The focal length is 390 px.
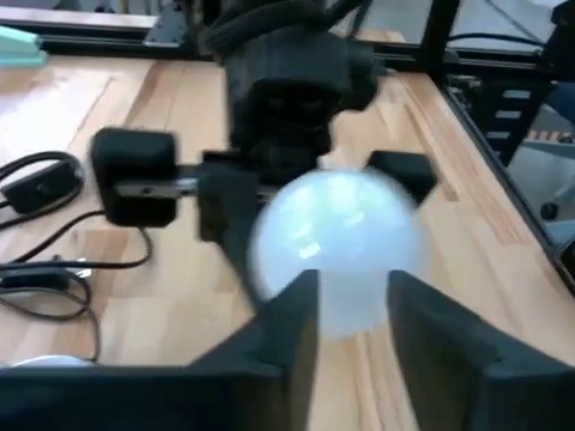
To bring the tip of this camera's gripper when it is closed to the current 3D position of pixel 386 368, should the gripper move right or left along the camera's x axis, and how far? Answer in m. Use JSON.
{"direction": "right", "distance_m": 0.052}

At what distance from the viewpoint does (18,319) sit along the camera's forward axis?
11.42 inches

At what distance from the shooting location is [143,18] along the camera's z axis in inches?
27.00

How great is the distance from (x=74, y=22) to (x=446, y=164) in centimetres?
63.1

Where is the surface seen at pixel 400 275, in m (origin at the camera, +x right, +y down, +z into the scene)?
(0.029, 0.016, 0.098)

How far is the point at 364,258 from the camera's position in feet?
0.42

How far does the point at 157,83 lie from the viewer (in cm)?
55.1

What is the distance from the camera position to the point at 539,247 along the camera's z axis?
360mm

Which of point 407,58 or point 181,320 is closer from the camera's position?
point 181,320

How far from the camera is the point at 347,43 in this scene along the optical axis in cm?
19.1

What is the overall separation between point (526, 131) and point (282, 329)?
2.589 feet

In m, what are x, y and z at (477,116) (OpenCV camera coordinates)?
(0.341, -0.177, 0.669)

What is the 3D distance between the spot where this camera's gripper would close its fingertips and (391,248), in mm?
27

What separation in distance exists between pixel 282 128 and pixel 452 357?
168 millimetres

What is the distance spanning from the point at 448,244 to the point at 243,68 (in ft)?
0.86

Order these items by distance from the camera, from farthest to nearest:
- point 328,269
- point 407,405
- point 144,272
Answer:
point 144,272 → point 407,405 → point 328,269

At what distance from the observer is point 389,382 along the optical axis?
26.4cm

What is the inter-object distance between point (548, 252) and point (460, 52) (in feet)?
1.42

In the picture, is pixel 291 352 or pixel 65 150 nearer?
pixel 291 352

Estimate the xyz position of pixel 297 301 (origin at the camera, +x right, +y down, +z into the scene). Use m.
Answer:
(0.002, 0.018, 0.083)

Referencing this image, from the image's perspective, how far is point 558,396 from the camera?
40mm

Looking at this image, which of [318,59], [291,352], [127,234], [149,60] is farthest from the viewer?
[149,60]

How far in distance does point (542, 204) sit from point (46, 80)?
5.456 feet

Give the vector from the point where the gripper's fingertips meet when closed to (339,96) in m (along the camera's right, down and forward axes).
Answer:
(0.006, -0.078, 0.079)

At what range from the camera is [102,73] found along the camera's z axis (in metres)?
0.56

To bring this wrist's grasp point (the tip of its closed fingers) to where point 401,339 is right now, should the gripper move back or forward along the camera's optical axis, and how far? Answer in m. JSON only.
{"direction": "back", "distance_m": 0.019}

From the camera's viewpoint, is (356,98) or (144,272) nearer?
(356,98)
